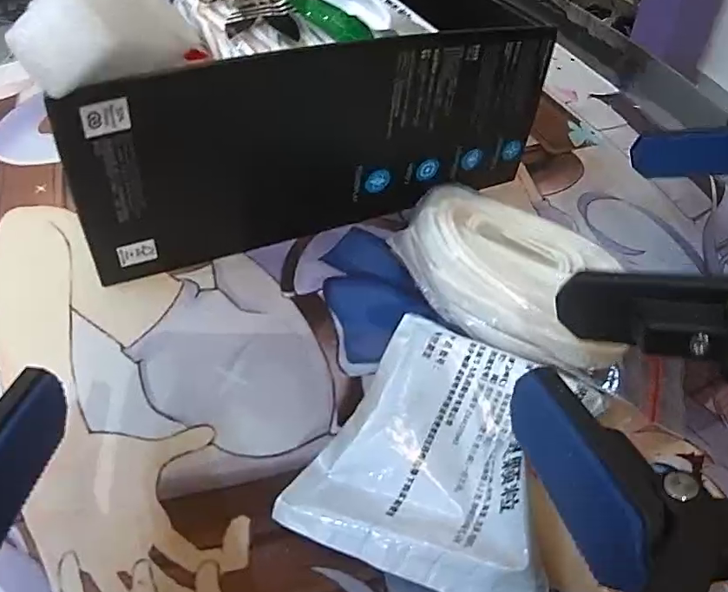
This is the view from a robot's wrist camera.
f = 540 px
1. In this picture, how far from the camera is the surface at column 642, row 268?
about 20 cm
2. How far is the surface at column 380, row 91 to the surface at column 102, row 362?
about 12 cm
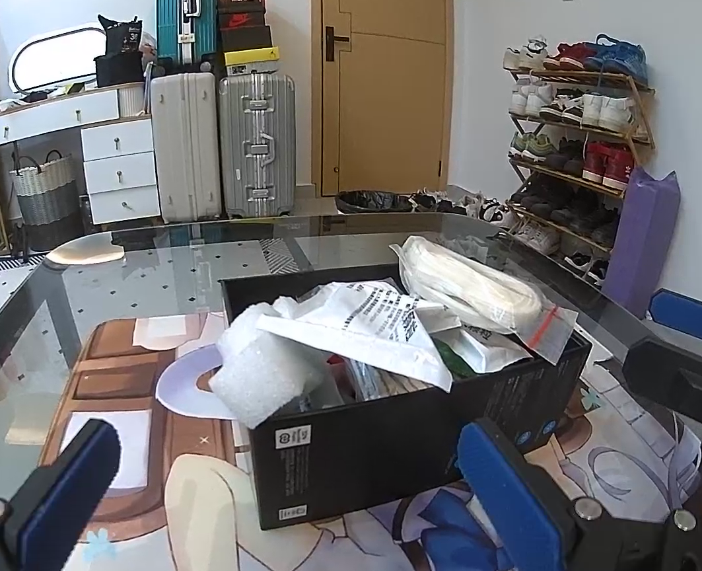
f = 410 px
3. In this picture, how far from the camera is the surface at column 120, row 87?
about 143 cm
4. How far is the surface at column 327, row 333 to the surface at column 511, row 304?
about 11 cm
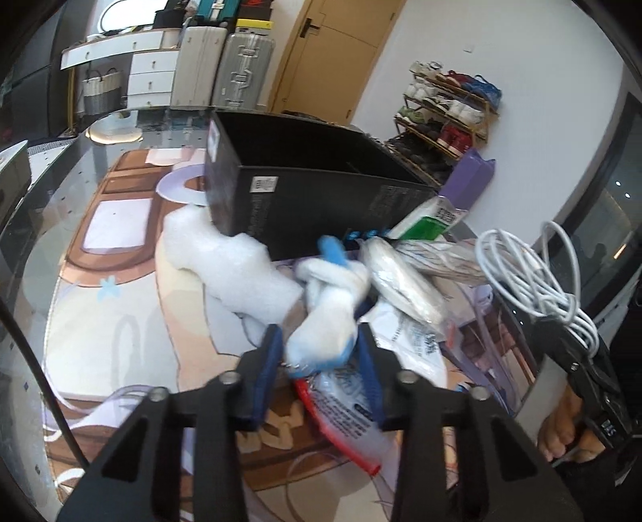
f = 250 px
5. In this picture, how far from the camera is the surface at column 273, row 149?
about 22 cm
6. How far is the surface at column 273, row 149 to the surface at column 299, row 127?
about 3 cm
